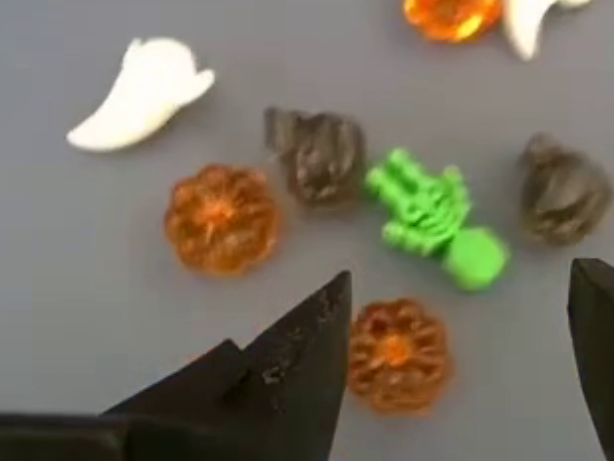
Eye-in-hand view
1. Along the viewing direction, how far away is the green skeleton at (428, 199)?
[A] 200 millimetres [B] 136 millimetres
B
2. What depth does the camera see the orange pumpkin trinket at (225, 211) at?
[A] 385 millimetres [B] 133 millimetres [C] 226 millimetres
B
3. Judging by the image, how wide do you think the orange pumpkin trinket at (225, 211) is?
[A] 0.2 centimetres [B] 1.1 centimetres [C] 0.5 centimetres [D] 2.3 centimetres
D
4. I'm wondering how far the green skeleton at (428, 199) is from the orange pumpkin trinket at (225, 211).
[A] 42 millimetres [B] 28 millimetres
A
